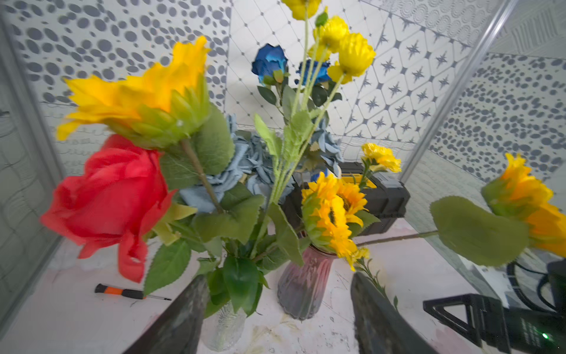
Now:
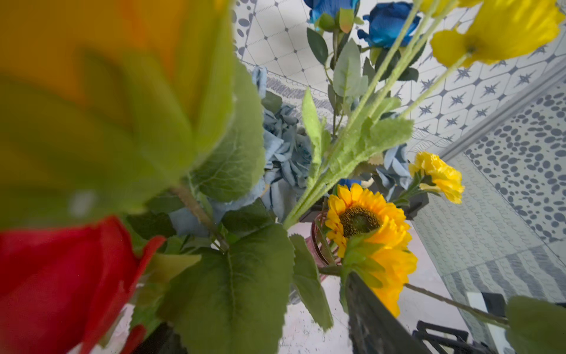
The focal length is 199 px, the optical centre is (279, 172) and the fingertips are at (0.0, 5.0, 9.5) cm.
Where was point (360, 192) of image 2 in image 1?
[325, 183]
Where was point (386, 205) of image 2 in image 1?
[344, 185]
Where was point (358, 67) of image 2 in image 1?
[297, 100]
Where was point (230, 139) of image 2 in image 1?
[213, 137]
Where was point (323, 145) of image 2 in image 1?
[276, 144]
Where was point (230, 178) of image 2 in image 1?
[217, 157]
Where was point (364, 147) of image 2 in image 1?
[295, 134]
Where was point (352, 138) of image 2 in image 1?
[286, 131]
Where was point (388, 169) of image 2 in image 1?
[326, 152]
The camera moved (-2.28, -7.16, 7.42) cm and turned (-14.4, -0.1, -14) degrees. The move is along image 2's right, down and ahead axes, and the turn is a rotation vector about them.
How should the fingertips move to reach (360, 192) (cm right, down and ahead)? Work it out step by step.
In image 1: (325, 183)
Lens distortion: small
Without the rotation = (325, 183) rotated by (14.4, 0.1, 14) degrees = (328, 144)
Disparity in y = 144 - 192 = -48 px
Pixels from centre = 144 - 172 = -28 px
Depth = (focal length · move down - pixels from centre · move ahead) / disparity = (199 · (-7.16) - (-28) · 7.42) / (-48) = (-1424.84 - (-207.76)) / (-48) = -1217.08 / (-48) = 25.4 cm
Right of the camera ≈ 10.5 cm
Down from the camera ≈ 2.4 cm
From the fingertips = (right, down, depth) - fingertips = (10.5, 2.4, 25.4) - (0.0, 5.0, 9.5) = (10.5, -2.6, 15.9) cm
If I closed now, would that point be between the fingertips? no
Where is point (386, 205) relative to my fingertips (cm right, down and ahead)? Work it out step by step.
In image 1: (344, 185)
Lens distortion: small
Without the rotation = (344, 185) rotated by (14.4, 0.1, 14) degrees = (346, 151)
Disparity in y = 151 - 205 = -54 px
Pixels from centre = 151 - 172 = -21 px
Depth = (focal length · move down - pixels from centre · move ahead) / disparity = (199 · (-7.16) - (-21) · 7.42) / (-54) = (-1424.84 - (-155.82)) / (-54) = -1269.02 / (-54) = 23.5 cm
Right of the camera ≈ 12.7 cm
Down from the camera ≈ 3.7 cm
From the fingertips = (right, down, depth) - fingertips = (12.7, 3.7, 23.5) - (0.0, 5.0, 9.5) = (12.7, -1.3, 14.0) cm
If I closed now, would that point be between the fingertips? no
